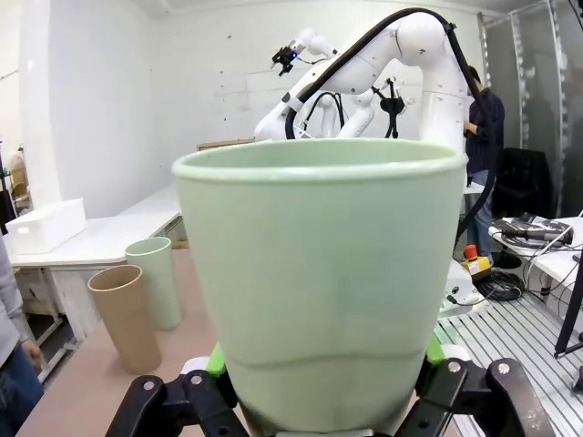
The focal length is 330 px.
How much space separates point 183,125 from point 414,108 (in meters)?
2.475

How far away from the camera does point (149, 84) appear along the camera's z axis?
2836 millimetres

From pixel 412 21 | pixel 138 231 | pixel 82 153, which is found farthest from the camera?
pixel 82 153

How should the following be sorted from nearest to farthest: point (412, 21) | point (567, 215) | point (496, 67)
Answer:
point (412, 21) → point (567, 215) → point (496, 67)

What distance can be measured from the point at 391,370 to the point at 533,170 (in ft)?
10.360

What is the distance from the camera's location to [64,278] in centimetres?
179.3

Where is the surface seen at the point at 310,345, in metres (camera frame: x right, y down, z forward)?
(0.004, 0.028, 0.072)

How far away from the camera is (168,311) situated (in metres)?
0.574

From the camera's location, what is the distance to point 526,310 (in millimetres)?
715

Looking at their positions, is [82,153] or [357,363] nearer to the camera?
[357,363]

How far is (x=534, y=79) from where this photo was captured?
2.423 metres

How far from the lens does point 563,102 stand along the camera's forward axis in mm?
2092

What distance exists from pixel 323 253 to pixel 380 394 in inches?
2.01

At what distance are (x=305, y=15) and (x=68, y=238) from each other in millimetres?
3130

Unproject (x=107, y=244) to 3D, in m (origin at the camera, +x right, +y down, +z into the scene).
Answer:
(-0.717, 0.076, 1.138)

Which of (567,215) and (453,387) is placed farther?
(567,215)

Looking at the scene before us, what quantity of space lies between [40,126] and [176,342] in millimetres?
1741

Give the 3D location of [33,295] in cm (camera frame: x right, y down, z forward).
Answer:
(-221.5, 60.3, 215.5)

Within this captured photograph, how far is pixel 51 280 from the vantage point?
6.886 ft

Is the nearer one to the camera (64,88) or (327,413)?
(327,413)

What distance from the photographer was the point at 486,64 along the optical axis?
316.4cm

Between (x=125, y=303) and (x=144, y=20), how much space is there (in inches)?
127.51

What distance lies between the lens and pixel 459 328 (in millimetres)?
710
